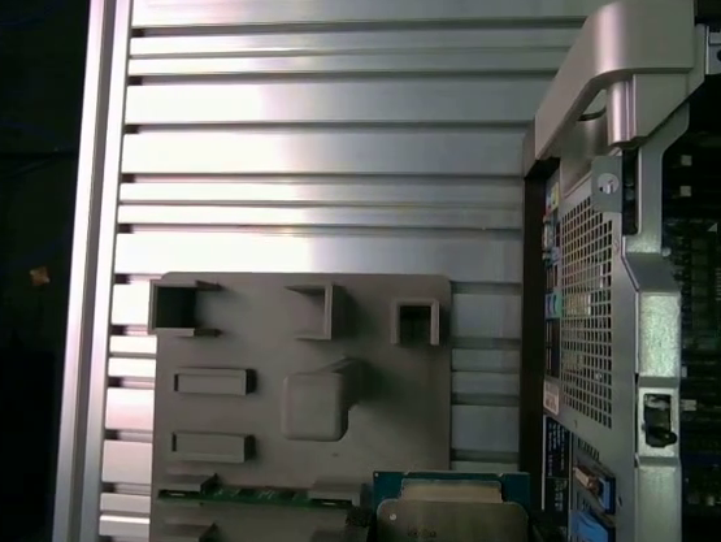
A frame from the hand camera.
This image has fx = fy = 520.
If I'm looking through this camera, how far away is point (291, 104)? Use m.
0.398 m
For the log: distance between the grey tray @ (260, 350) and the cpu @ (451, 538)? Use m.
0.267 m
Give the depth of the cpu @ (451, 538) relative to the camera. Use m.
0.127 m
